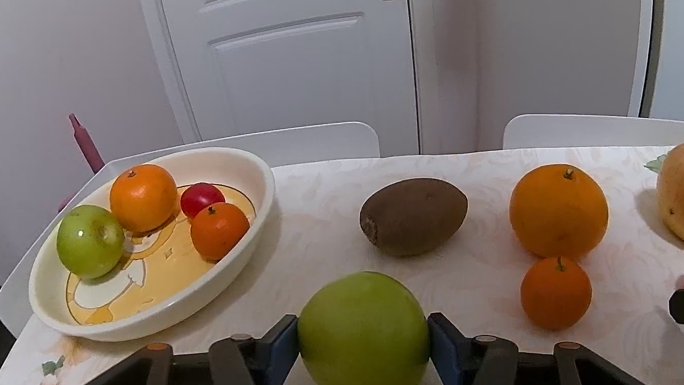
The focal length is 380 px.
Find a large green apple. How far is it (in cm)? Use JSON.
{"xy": [362, 330], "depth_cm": 12.3}
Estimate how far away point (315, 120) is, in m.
1.21
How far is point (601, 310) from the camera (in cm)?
17.6
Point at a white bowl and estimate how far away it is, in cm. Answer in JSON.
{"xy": [237, 168], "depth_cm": 29.1}
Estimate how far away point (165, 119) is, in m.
1.12
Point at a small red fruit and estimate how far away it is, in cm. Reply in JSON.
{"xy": [200, 194], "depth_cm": 25.9}
